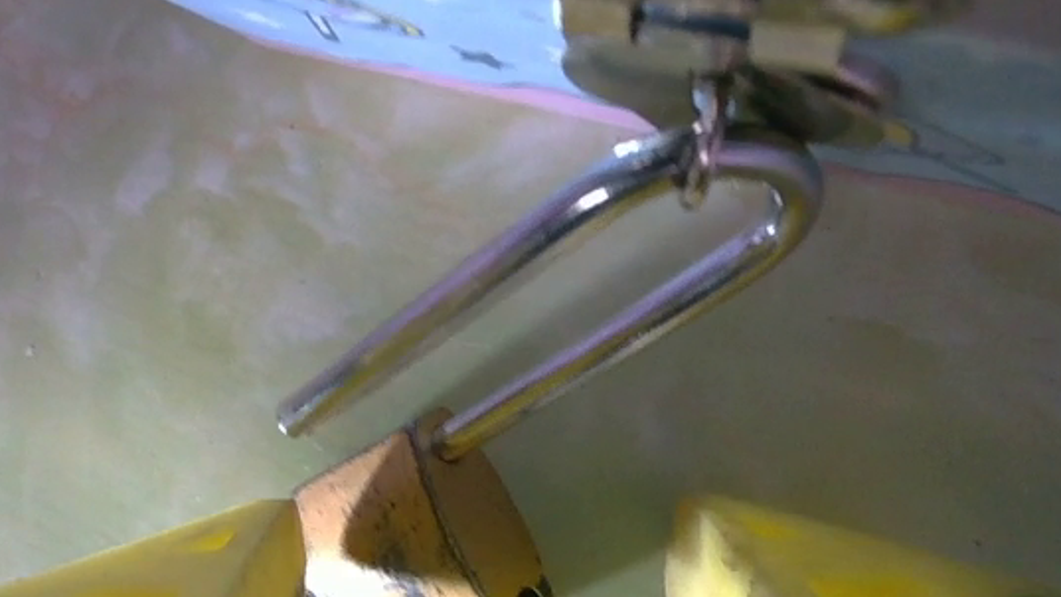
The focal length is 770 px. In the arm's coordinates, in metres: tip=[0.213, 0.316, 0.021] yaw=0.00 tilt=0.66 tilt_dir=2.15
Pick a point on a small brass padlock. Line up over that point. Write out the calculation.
Small brass padlock: pixel (427, 584)
Spot straight below the gripper: (495, 528)
Gap right in the image ≈ -0.008 m
Gap up in the image ≈ -0.006 m
Image right, in the arm's axes = (cos(yaw), sin(yaw)) = (cos(0.00), sin(0.00)) = (1.000, 0.000)
Image up, in the arm's axes = (-sin(yaw), cos(yaw)) = (0.000, 1.000)
Move = gap right × image right + gap up × image up = -0.008 × (1.000, 0.000) + (-0.006) × (0.000, 1.000) = (-0.008, -0.006) m
New position = tip + move = (0.213, 0.316) + (-0.008, -0.006) = (0.205, 0.310) m
Length of the move = √((-0.008)² + (-0.006)²) = 0.010 m
Lined up already (within 0.02 m)? 0.010 < 0.02, so yes
